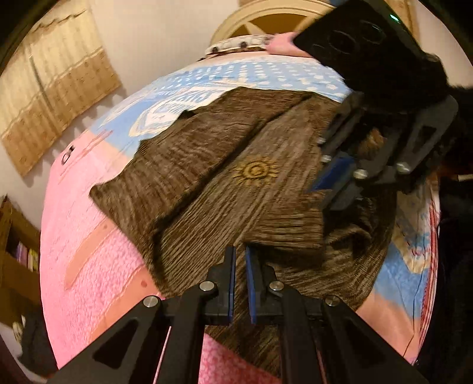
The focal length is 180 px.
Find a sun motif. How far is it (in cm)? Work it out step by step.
Position in the image: (258, 169)
Opposite edges: (234, 178), (276, 165)
Apparent size = √((276 − 234)² + (178 − 165)²) = 44 px
Actual size ≈ 5.1 cm
Distance = focal length × actual size ÷ apparent size = 180 × 5.1 ÷ 44 = 20.9 cm
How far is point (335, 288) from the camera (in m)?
0.115
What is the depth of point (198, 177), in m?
0.211
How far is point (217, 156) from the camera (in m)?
0.225
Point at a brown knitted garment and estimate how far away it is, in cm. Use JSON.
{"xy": [232, 171], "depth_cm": 21.2}
